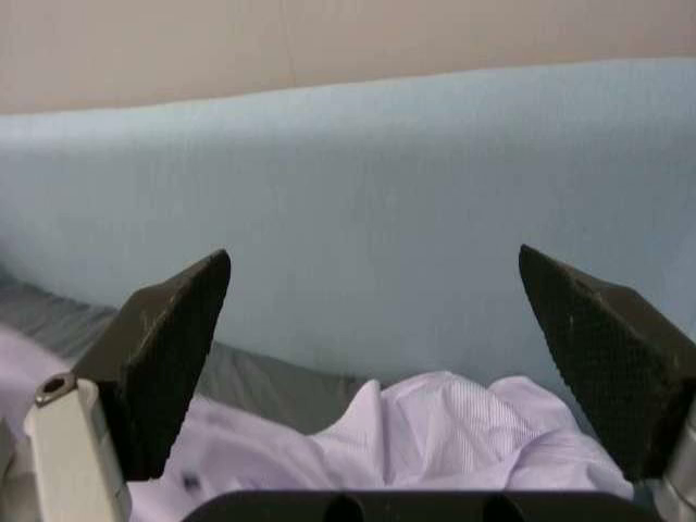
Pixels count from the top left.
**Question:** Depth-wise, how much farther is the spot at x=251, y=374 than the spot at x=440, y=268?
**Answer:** From the camera, the spot at x=251, y=374 is more distant than the spot at x=440, y=268 by 19.9 cm.

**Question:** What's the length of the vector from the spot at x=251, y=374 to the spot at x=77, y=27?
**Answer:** A string stretched from the spot at x=251, y=374 to the spot at x=77, y=27 would measure 67.9 cm.

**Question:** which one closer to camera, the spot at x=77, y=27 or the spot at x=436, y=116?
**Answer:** Between the spot at x=77, y=27 and the spot at x=436, y=116, the one that comes first in depth is the spot at x=436, y=116.

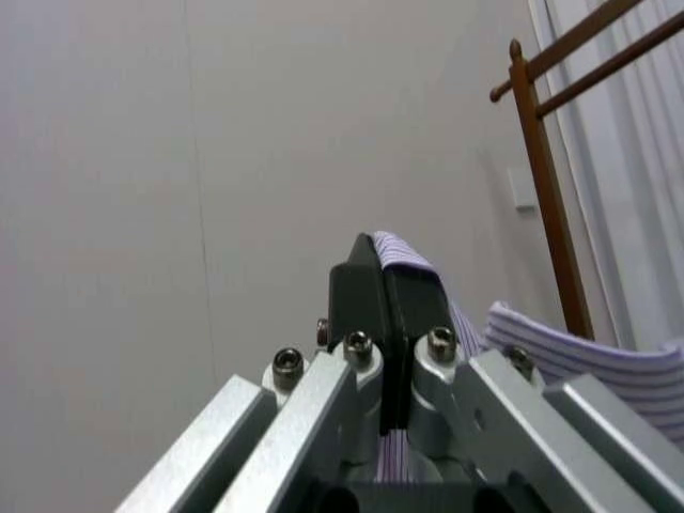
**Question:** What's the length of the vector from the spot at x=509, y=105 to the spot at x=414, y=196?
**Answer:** A string stretched from the spot at x=509, y=105 to the spot at x=414, y=196 would measure 44.8 cm.

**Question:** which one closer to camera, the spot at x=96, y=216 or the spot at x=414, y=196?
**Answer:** Between the spot at x=96, y=216 and the spot at x=414, y=196, the one that comes first in depth is the spot at x=96, y=216.

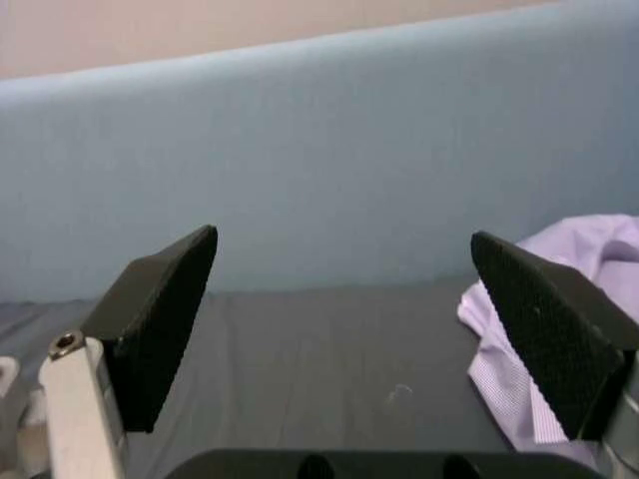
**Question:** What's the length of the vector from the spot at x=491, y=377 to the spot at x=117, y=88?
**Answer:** A string stretched from the spot at x=491, y=377 to the spot at x=117, y=88 would measure 72.8 cm.

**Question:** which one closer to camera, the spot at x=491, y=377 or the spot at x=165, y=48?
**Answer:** Between the spot at x=491, y=377 and the spot at x=165, y=48, the one that comes first in depth is the spot at x=491, y=377.

